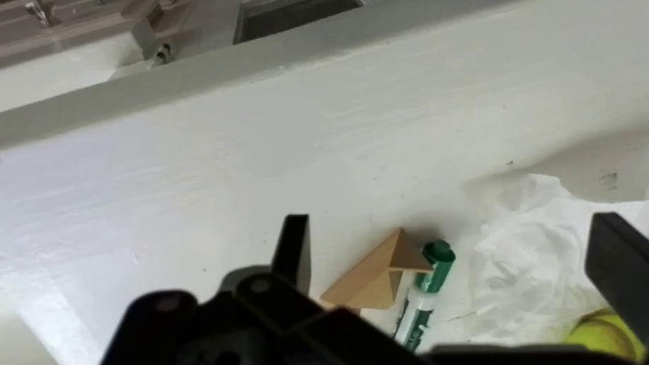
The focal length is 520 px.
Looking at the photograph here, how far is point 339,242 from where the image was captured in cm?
28.2

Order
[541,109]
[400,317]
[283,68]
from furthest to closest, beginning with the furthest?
[400,317] > [541,109] > [283,68]

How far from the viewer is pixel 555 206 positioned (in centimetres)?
26.3

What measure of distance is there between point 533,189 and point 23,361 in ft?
1.780

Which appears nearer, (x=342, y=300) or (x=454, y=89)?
(x=454, y=89)

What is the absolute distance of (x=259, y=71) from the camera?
0.235 m

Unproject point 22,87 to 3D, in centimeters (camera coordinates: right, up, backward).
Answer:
(-24.8, 7.9, -44.0)

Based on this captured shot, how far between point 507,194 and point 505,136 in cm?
3.2

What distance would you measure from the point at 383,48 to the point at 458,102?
0.154 ft

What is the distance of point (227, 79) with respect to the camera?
0.236 m

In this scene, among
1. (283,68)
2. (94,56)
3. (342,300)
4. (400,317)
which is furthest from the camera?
(94,56)

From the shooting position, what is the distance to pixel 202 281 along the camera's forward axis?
0.286 m

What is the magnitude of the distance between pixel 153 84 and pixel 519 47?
17.6 centimetres

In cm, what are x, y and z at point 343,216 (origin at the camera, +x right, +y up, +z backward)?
(1.0, -1.8, -27.4)

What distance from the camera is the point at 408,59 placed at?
0.234 meters

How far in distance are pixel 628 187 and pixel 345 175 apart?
6.38 inches

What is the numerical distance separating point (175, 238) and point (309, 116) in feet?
0.311

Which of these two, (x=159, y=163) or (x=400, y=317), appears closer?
(x=159, y=163)

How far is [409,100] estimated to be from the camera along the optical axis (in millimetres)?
245

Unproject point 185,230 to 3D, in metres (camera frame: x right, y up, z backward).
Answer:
(-0.070, -0.024, -0.268)

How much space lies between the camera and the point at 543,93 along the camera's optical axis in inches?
9.80

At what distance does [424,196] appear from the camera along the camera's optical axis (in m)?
0.273
